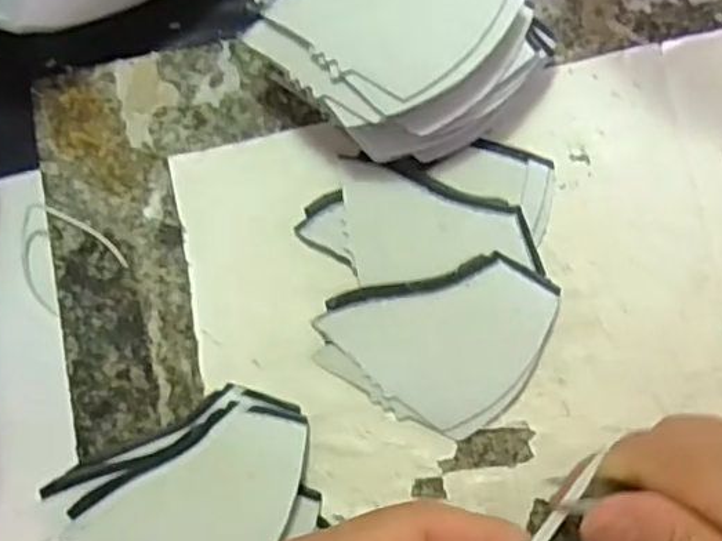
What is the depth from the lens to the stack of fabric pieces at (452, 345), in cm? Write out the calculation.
Opposite edges: (313, 321), (555, 321)
Physical size across the view ≈ 9.9 cm
Apparent size = 555 - 313 = 242 px
Focal length ≈ 790 px
Depth = focal length × physical size / apparent size = 790 × 9.9 / 242 = 32.3 cm
